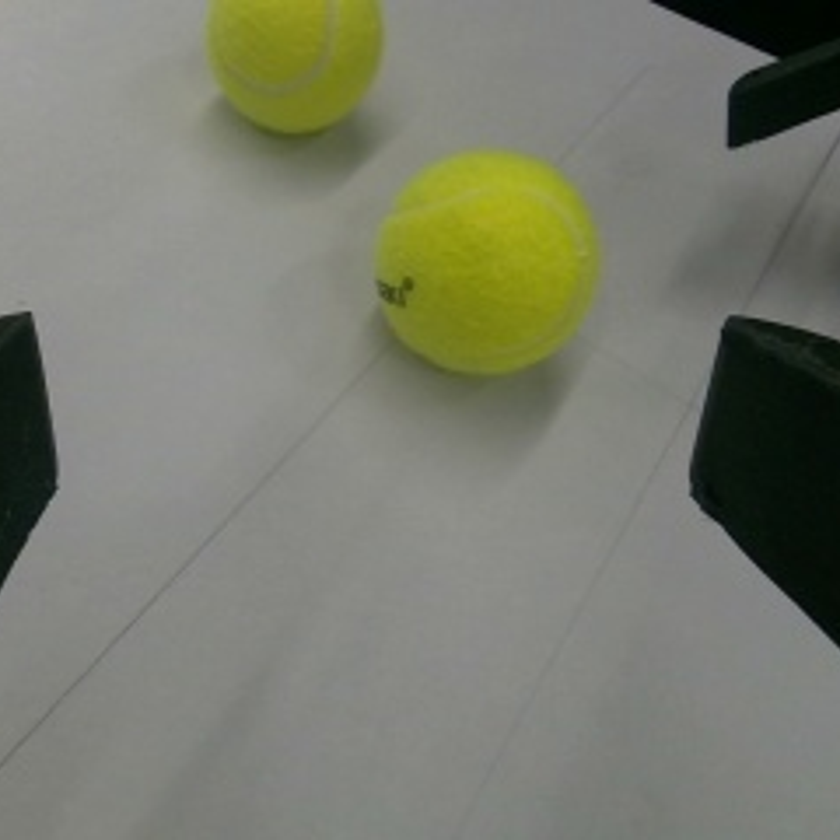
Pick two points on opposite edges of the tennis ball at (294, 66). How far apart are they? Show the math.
Actual size: about 6.0 cm
Opposite edges: (211, 66), (376, 66)
Size in pixels = 376 - 211 = 165 px
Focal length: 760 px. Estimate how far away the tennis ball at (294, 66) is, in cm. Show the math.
Depth = focal length * actual size / size in pixels = 760 * 6.0 / 165 = 27.6 cm
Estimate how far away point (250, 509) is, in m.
0.21
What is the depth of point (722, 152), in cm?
34.4
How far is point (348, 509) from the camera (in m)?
0.22
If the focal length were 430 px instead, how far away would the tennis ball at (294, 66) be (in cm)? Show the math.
Depth = focal length * actual size / size in pixels = 430 * 6.0 / 165 = 15.6 cm
